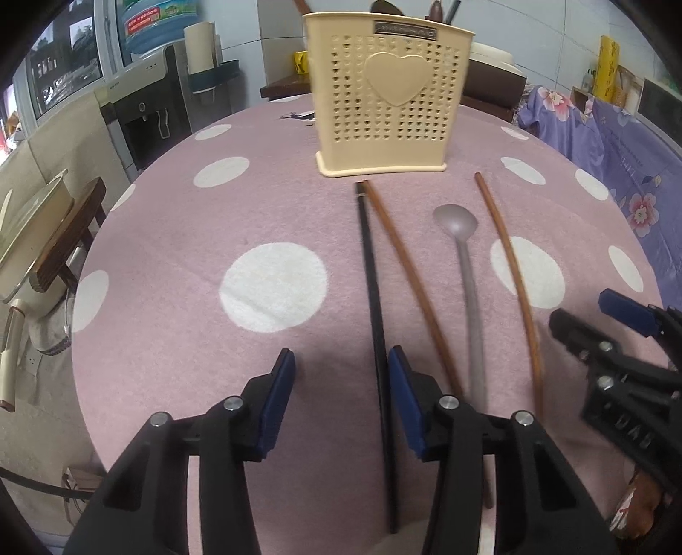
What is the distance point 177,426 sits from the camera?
0.060 m

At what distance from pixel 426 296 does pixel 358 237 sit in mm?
65

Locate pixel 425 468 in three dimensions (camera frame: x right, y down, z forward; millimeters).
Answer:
(38, 83, 94)

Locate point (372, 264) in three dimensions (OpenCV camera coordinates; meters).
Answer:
(0.020, -0.014, 0.166)

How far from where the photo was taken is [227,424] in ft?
0.201

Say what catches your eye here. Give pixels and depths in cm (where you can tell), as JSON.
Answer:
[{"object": "wooden chair", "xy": [64, 239]}, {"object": "water dispenser", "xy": [145, 111]}, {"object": "grey spoon", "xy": [463, 252], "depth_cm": 17.1}, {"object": "brown chopstick", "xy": [404, 264], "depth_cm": 16.2}, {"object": "black chopstick", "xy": [373, 277], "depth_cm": 16.0}, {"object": "cream perforated utensil holder", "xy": [386, 100], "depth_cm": 17.5}]

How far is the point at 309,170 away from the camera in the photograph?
243mm

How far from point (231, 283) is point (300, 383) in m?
0.081

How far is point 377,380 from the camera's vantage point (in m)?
0.122

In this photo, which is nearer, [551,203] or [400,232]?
[400,232]

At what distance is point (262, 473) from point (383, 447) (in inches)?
2.28

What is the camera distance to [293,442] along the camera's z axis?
0.344 feet

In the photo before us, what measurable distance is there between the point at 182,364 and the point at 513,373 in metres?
0.189

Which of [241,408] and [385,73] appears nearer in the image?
[241,408]

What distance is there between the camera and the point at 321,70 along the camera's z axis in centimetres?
14.8

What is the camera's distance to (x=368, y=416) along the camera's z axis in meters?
0.112

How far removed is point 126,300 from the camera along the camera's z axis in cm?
15.5

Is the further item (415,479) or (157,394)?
(157,394)
